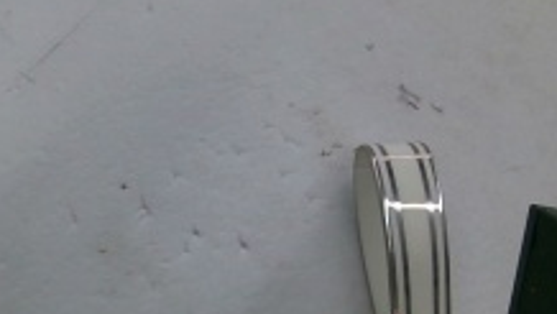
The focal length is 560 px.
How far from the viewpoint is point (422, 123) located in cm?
18.7

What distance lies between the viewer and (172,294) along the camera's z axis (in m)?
0.15

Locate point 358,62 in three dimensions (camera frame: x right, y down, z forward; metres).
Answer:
(0.025, -0.031, 0.190)

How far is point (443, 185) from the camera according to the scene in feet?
0.59

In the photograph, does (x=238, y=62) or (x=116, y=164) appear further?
(x=238, y=62)

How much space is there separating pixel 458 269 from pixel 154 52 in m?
0.11

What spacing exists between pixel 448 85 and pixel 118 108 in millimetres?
107

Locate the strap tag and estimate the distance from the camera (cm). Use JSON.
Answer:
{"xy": [407, 282], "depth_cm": 14.7}

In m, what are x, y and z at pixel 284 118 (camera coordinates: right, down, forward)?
(0.001, -0.012, 0.177)

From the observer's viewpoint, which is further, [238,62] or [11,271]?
[238,62]

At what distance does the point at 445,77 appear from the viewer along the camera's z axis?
19.5 centimetres

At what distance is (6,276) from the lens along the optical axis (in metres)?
0.14

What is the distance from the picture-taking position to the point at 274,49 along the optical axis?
0.18 m

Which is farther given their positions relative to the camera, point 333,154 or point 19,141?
point 333,154

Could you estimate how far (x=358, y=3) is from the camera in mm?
199

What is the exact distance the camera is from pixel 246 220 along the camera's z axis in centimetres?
16.2

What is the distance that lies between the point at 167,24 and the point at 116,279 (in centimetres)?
8.5

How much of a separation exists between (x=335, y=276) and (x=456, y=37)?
0.313ft
